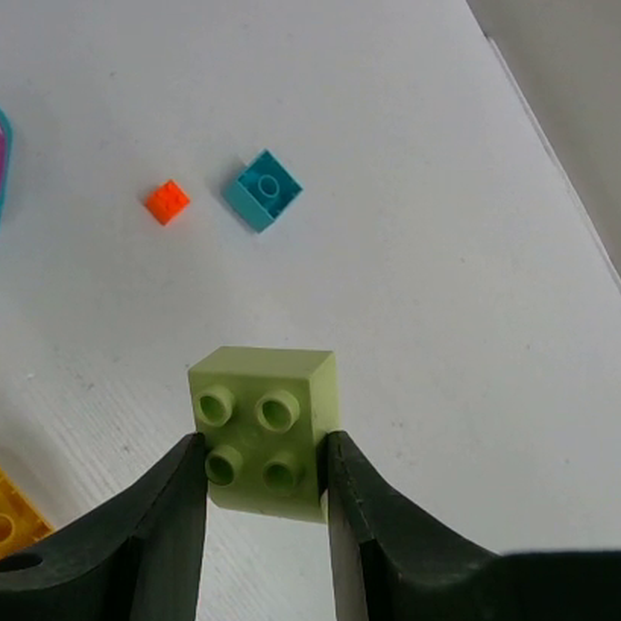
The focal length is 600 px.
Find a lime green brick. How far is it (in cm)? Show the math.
Position in the image: (264, 403)
Opposite edges: (259, 512), (266, 350)
Span in the image = sqrt((266 - 259)^2 + (512 - 350)^2) = 162 px
Physical span: about 4.0 cm
Depth = focal length * physical span / span in the image = 600 * 4.0 / 162 = 14.8 cm
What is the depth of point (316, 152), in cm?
38.6
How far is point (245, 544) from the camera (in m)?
0.316
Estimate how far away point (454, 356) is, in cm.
41.8
